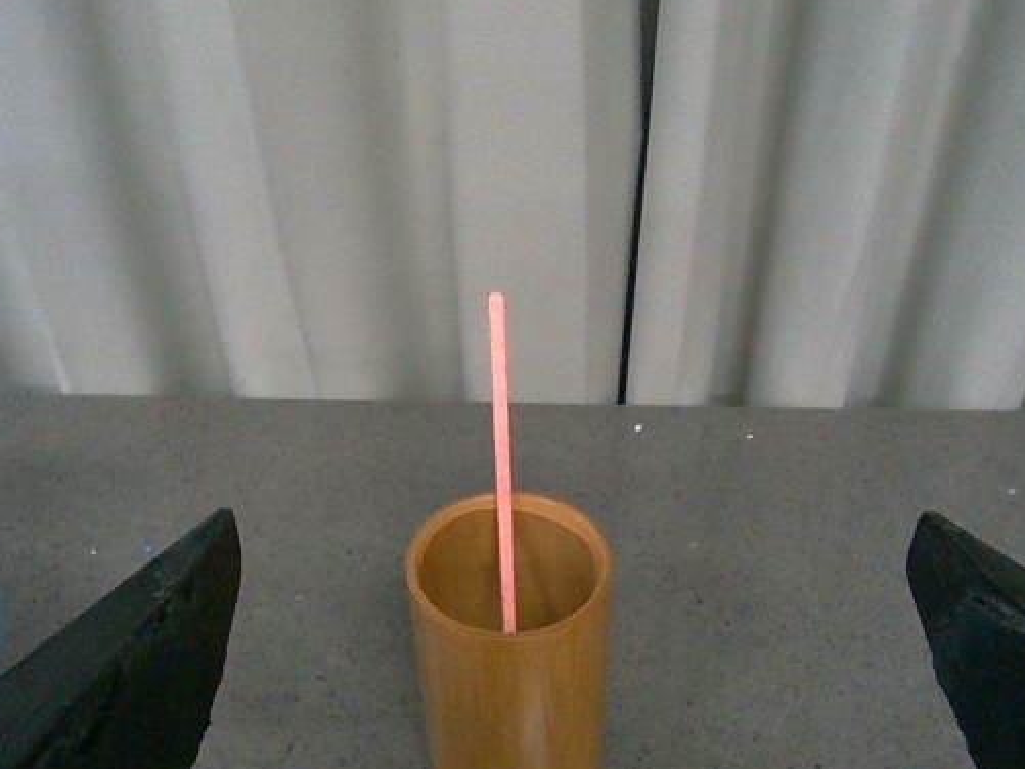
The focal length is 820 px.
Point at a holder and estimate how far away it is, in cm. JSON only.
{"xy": [508, 690], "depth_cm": 30.0}
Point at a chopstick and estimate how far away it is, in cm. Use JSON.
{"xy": [500, 463], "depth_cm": 34.8}
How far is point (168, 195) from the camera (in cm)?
61.5
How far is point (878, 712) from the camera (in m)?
0.402
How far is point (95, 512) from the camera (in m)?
0.543
